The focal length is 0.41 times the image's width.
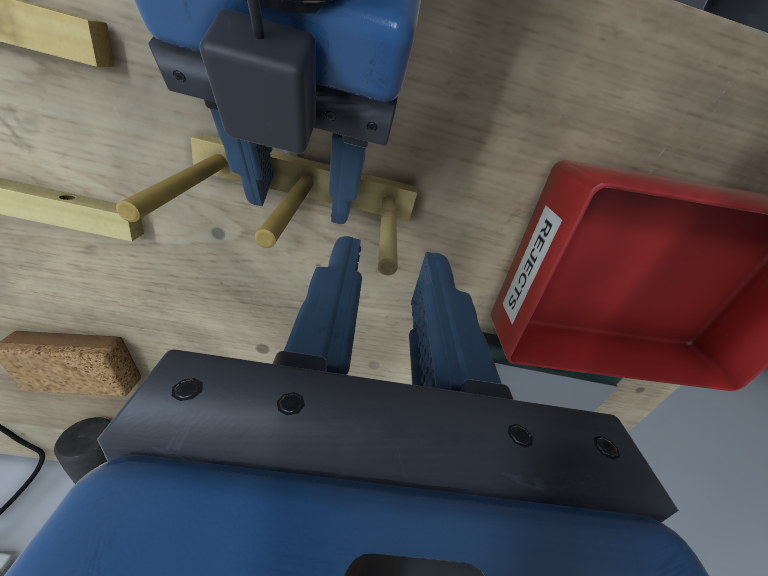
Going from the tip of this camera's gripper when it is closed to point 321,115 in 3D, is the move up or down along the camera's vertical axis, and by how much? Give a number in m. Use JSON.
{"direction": "up", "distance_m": 0.065}

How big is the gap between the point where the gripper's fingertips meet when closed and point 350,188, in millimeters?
68

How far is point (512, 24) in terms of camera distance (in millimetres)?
199

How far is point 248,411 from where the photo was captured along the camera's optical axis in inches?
2.22

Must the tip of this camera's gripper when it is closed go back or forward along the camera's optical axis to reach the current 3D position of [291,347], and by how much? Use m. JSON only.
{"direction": "back", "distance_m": 0.070}

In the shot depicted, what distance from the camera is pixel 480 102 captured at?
222 mm

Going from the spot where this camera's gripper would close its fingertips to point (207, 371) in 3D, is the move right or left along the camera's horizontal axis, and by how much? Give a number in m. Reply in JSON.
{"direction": "left", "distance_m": 0.034}

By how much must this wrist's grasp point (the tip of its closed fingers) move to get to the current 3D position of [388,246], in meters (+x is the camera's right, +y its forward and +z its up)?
(0.001, 0.020, 0.014)

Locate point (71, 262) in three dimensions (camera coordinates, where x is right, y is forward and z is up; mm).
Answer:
(-279, 297, 23)

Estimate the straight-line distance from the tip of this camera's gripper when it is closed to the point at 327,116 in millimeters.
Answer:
71

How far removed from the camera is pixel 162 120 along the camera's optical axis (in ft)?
0.760

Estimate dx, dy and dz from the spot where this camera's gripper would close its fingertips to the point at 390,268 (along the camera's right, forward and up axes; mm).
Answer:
(2, 11, 2)

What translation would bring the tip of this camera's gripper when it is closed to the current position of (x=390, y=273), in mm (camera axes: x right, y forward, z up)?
(2, 13, 0)

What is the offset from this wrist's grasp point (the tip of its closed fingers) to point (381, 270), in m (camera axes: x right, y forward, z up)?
(-0.003, 0.012, 0.001)

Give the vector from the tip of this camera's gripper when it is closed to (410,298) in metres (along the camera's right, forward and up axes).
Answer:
(0.023, 0.158, -0.017)

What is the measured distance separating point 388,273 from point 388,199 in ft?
0.286

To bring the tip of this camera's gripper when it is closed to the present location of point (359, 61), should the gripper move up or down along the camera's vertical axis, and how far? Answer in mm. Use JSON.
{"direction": "up", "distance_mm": 72}

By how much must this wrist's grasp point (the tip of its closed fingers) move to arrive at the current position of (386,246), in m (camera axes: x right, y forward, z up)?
(0.000, 0.020, 0.014)
